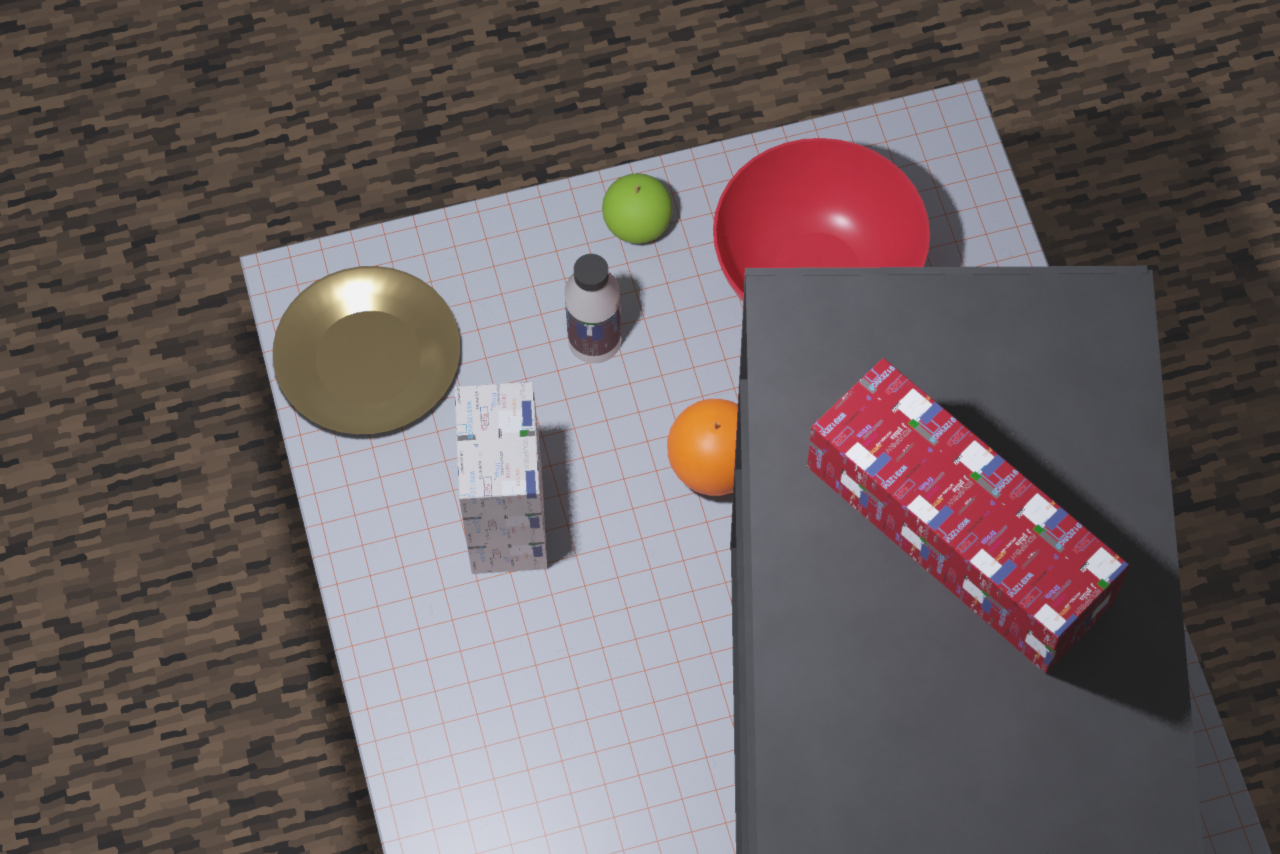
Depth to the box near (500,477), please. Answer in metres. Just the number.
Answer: 2.27
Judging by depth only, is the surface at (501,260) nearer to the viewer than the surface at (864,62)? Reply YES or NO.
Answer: YES
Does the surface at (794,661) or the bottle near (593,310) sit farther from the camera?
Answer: bottle near (593,310)
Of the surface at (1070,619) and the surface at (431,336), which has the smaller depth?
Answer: surface at (1070,619)
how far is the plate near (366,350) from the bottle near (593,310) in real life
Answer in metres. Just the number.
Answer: 0.23
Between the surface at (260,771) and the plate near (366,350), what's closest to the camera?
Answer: plate near (366,350)
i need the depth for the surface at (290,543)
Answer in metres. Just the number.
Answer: 3.11
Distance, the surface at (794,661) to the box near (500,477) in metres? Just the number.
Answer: 0.49
